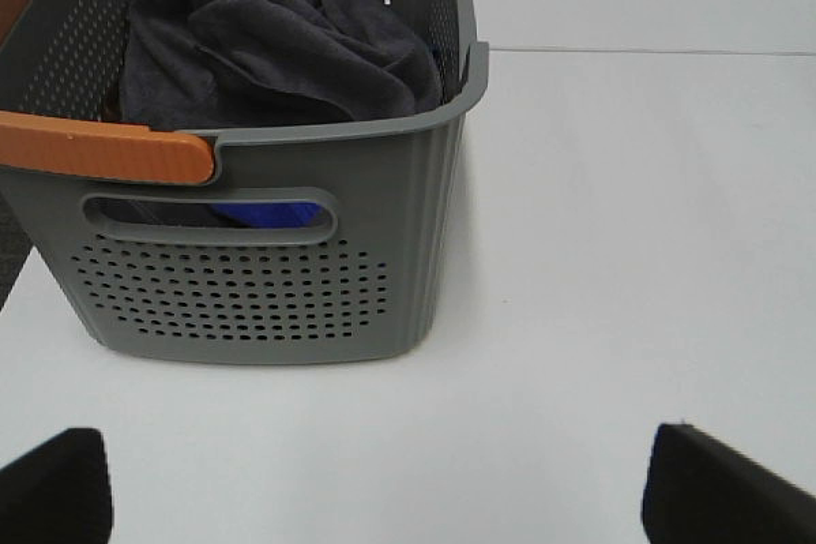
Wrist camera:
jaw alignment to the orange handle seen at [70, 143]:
0.128 m left, 0.031 m up
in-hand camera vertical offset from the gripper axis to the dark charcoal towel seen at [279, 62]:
0.058 m up
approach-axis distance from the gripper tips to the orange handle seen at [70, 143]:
0.192 m
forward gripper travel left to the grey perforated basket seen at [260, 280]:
0.241 m
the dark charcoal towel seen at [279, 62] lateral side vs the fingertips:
Left
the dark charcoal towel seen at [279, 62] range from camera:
0.504 m
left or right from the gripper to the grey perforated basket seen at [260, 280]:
Left
